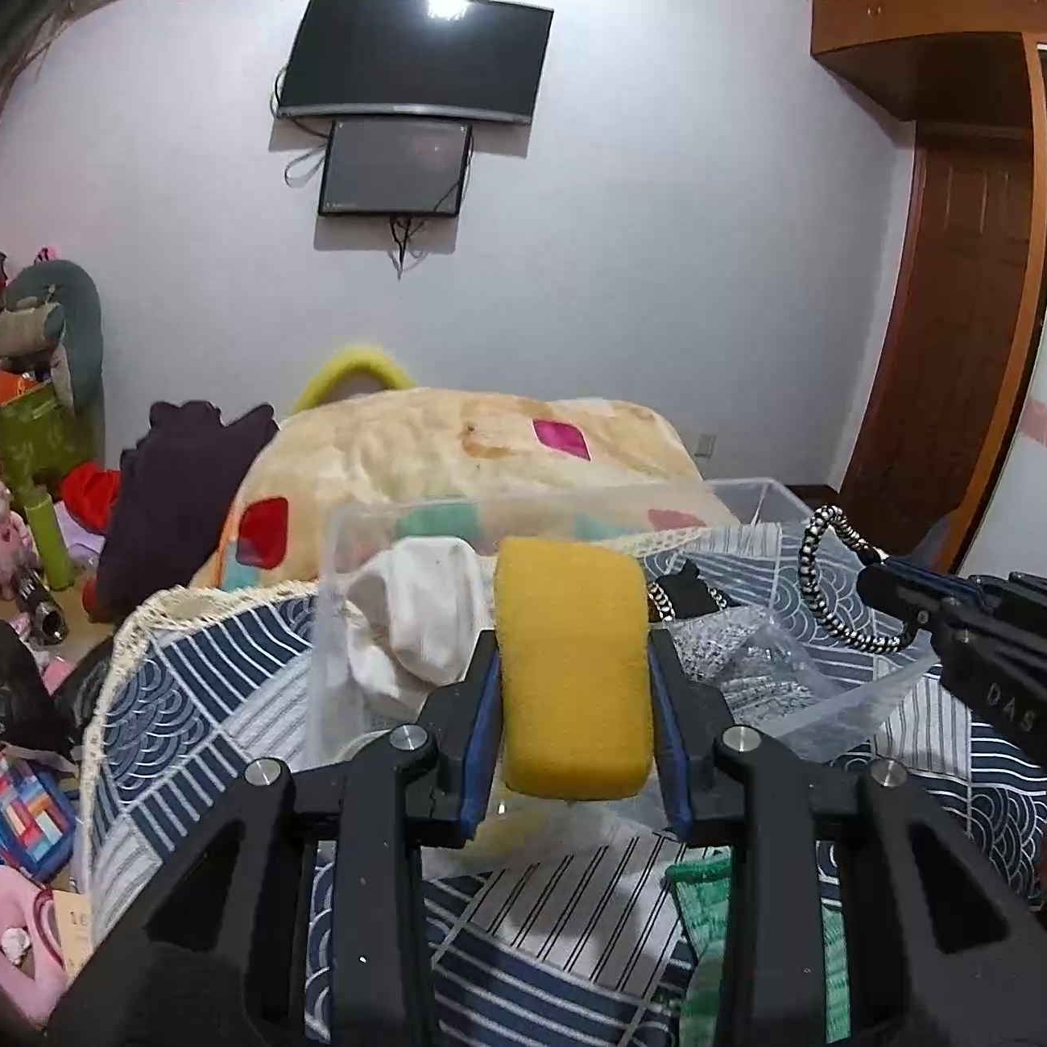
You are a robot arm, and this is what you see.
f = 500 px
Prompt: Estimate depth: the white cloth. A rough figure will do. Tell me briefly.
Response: Roughly 159 mm.

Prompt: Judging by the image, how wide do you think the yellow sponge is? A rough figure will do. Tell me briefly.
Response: Maybe 33 mm.

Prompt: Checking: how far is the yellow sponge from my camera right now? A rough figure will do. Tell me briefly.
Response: Around 104 mm.

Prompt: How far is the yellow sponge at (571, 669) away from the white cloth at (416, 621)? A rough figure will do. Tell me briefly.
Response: Somewhere around 76 mm.

